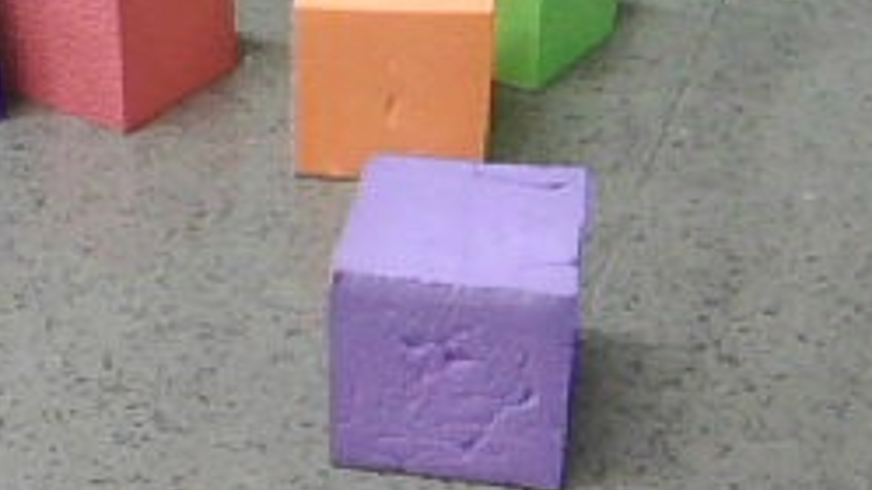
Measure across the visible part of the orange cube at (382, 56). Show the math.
Real span ≈ 6.0 cm
Opposite edges: (295, 56), (492, 56)
Span in pixels = 492 − 295 = 197 px
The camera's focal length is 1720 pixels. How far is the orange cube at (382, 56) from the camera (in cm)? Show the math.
Depth = focal length × real span / span in pixels = 1720 × 6.0 / 197 = 52.4 cm
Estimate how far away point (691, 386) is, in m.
0.466
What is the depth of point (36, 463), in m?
0.442
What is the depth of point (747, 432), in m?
0.449
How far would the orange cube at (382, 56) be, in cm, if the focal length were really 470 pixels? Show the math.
Depth = focal length × real span / span in pixels = 470 × 6.0 / 197 = 14.3 cm
